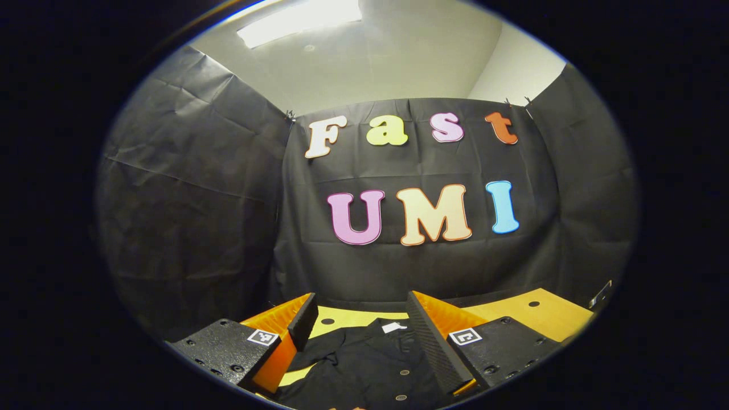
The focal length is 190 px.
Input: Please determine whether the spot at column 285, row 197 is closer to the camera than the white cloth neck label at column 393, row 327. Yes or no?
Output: No
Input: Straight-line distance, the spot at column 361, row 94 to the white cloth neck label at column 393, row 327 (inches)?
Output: It comes to 101.7 in.
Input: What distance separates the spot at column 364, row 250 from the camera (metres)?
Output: It's roughly 0.831 m from the lens.
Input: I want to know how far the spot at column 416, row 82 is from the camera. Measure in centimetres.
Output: About 161.2 cm.
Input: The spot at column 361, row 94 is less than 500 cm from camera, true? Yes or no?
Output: Yes
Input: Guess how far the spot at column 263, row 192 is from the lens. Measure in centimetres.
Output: Roughly 87.2 cm.
